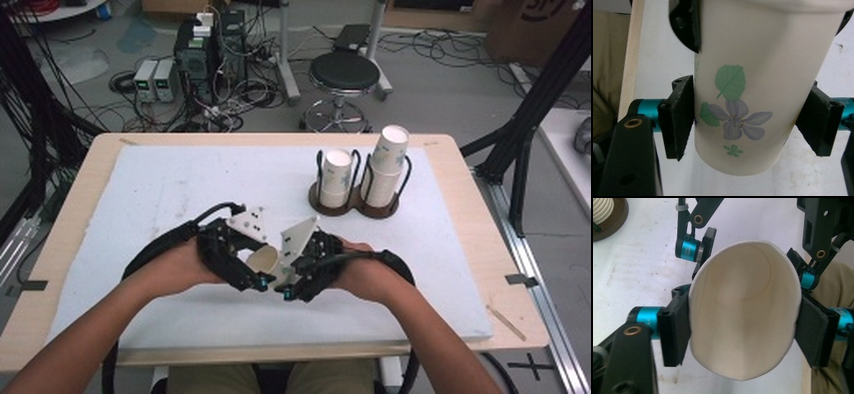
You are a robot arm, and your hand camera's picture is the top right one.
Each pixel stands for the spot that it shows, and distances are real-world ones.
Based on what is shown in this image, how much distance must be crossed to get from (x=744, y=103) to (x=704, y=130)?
28 mm

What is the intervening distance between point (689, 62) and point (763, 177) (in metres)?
0.145

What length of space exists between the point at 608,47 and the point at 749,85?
30.2 centimetres

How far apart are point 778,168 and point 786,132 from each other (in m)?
0.115

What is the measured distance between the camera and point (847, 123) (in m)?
0.072

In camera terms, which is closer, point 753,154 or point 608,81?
point 753,154

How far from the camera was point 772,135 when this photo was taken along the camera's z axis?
0.083 m

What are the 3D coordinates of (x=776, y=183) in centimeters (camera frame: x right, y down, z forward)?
(5.5, 8.9, 18.1)

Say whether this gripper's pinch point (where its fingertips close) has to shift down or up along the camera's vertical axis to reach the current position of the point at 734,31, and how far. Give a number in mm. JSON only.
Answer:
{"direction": "up", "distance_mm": 28}

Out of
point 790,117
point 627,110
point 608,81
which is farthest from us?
point 608,81

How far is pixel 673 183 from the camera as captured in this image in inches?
6.52

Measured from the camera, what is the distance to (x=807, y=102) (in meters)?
0.085

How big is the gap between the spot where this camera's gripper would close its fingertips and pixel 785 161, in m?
0.112

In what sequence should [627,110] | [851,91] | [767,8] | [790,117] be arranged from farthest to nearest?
[851,91]
[627,110]
[790,117]
[767,8]

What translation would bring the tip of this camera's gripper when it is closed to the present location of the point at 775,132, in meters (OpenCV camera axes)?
(0.012, 0.009, -0.030)

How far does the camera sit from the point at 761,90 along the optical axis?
6.9cm

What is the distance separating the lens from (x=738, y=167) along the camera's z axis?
92 millimetres

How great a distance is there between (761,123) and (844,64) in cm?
22.2

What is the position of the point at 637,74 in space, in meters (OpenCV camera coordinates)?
(-0.089, -0.024, 0.186)

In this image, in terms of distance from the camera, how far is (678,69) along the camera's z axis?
0.194 metres

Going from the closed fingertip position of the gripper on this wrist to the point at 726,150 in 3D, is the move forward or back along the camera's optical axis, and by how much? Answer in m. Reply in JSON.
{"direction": "back", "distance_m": 0.025}

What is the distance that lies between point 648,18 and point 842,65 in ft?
0.828

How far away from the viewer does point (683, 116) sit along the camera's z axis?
0.083 m

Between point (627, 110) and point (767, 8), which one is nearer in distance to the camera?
point (767, 8)

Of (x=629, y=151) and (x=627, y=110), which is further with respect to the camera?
(x=627, y=110)

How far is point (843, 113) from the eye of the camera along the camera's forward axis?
7.2cm

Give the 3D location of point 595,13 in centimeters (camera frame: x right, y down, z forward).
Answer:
(-21.3, -14.1, 30.0)
